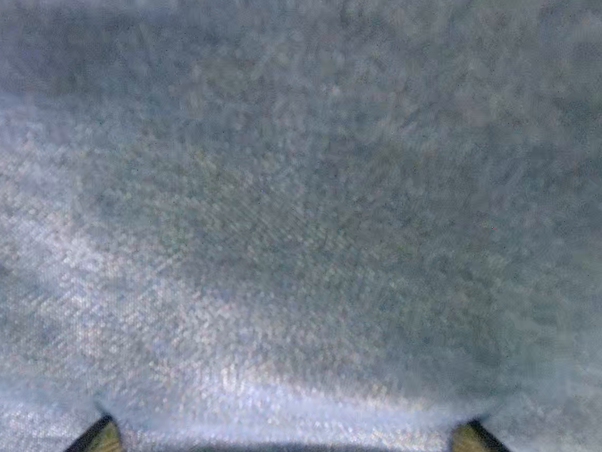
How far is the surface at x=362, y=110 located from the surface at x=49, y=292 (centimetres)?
They're about 8.4 cm apart.
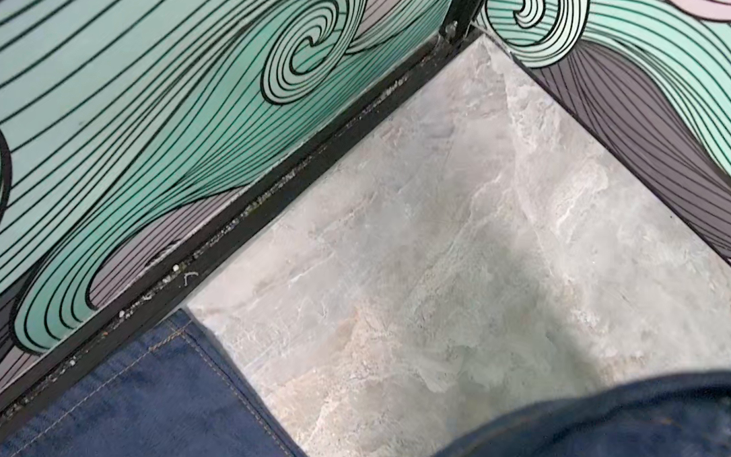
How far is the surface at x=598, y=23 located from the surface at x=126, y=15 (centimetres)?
They're about 45.1 cm apart.
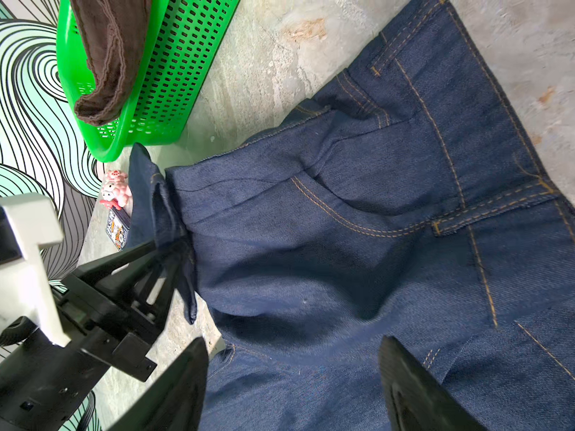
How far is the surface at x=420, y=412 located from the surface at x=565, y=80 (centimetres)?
They're about 20.2 cm apart.
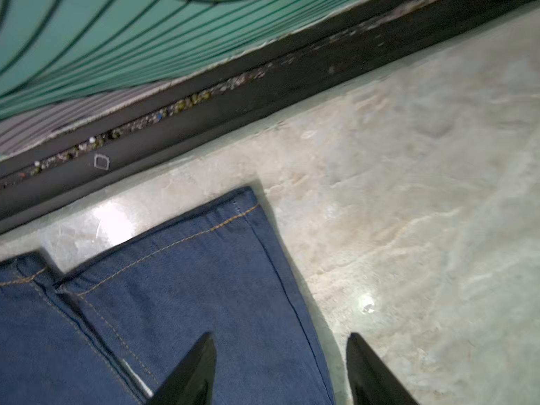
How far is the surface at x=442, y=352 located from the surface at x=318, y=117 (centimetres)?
They're about 27.3 cm apart.
